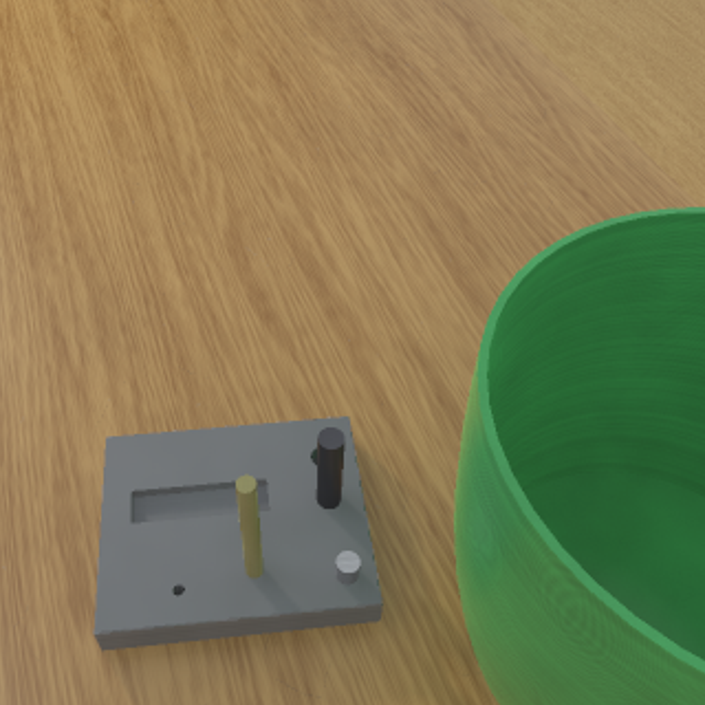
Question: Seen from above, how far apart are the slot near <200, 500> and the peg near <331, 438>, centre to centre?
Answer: approx. 2 inches

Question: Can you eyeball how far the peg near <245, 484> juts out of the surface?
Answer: approx. 2 inches

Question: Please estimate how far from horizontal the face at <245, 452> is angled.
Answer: approx. 0 degrees

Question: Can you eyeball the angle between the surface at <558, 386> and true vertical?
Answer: approx. 8 degrees

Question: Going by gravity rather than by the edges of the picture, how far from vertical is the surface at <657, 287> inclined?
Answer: approx. 2 degrees

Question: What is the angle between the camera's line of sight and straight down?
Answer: approx. 42 degrees

